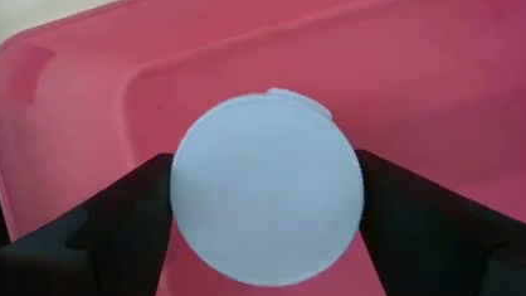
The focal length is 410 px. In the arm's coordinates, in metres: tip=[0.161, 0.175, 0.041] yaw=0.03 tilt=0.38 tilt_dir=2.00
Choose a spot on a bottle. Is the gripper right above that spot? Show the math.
Bottle: pixel (264, 187)
Spot straight below the gripper: (259, 169)
Gap right in the picture: about 0.003 m
Gap up in the picture: about -0.001 m
Picture right, in the arm's axes = (cos(yaw), sin(yaw)) = (cos(0.03), sin(0.03)) = (1.000, 0.030)
Picture up, in the arm's axes = (-sin(yaw), cos(yaw)) = (-0.030, 1.000)
Move = gap right * picture right + gap up * picture up = 0.003 * (1.000, 0.030) + (-0.001) * (-0.030, 1.000) = (0.003, -0.001) m
New position = tip + move = (0.161, 0.175) + (0.003, -0.001) = (0.164, 0.174) m
Distance to move = sqrt(0.003^2 + (-0.001)^2) = 0.003 m
Lined up (within 0.02 m)? 0.003 < 0.02, so yes
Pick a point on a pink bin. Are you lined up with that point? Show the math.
Pink bin: pixel (470, 32)
Spot straight below the gripper: (259, 169)
Gap right in the picture: about 0.075 m
Gap up in the picture: about 0.043 m
Picture right, in the arm's axes = (cos(yaw), sin(yaw)) = (cos(0.03), sin(0.03)) = (1.000, 0.030)
Picture up, in the arm's axes = (-sin(yaw), cos(yaw)) = (-0.030, 1.000)
Move = gap right * picture right + gap up * picture up = 0.075 * (1.000, 0.030) + 0.043 * (-0.030, 1.000) = (0.074, 0.045) m
New position = tip + move = (0.161, 0.175) + (0.074, 0.045) = (0.235, 0.220) m
Distance to move = sqrt(0.074^2 + 0.045^2) = 0.087 m
Lined up (within 0.02 m)? 0.087 >= 0.02, so no
